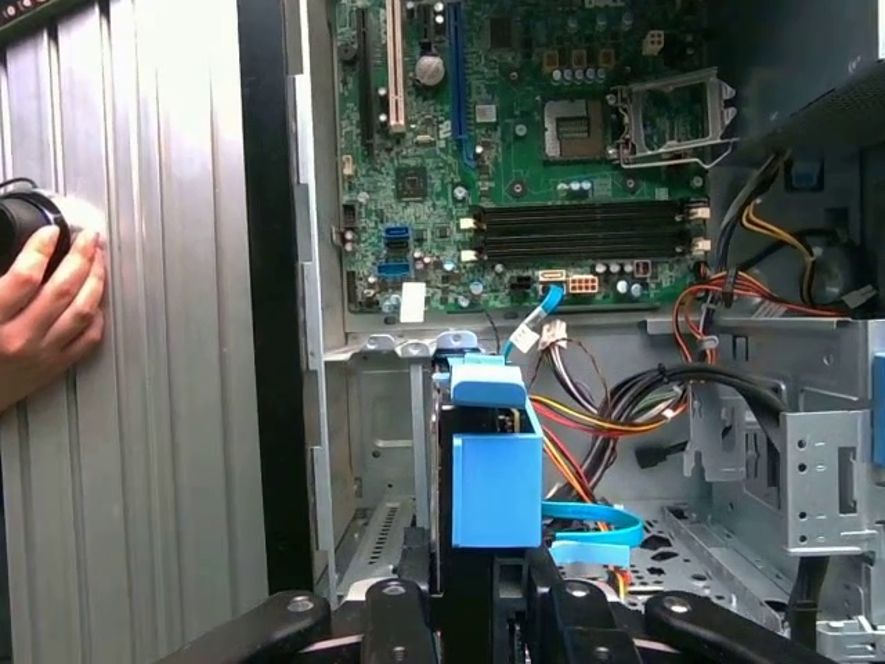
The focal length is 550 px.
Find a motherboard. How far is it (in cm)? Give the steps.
Pixel: (527, 141)
Edges: (340, 157), (710, 157)
Span in the image = 710 - 340 = 370 px
Real span ≈ 24.0 cm
Depth = focal length · real span / span in the image = 550 · 24.0 / 370 = 35.7 cm
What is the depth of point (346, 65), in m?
0.368
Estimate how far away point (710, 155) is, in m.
0.345
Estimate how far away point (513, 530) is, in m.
0.121
